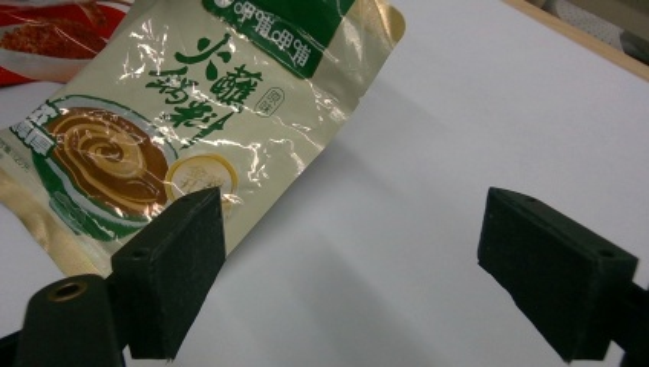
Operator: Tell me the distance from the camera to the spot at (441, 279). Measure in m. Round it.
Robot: 0.16 metres
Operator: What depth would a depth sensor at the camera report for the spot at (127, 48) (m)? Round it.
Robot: 0.16 metres
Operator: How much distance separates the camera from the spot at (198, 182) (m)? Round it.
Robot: 0.15 metres
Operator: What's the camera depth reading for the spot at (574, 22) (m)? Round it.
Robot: 1.46 metres
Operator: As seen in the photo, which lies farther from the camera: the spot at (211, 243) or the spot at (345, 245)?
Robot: the spot at (345, 245)
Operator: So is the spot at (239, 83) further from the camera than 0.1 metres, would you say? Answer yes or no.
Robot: yes
